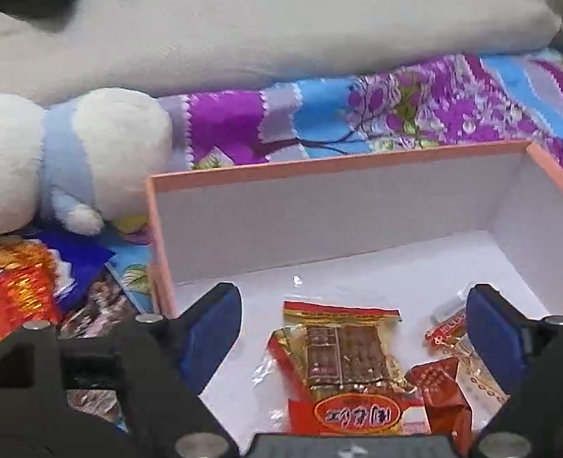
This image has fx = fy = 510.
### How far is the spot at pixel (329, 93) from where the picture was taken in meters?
0.53

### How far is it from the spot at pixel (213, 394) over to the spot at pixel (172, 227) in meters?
0.12

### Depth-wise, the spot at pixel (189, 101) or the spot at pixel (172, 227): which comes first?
spot at pixel (172, 227)

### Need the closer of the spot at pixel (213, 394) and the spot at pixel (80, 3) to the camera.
spot at pixel (213, 394)

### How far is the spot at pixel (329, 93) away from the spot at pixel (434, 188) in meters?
0.18

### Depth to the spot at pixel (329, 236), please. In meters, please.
0.42

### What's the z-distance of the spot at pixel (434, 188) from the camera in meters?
0.42

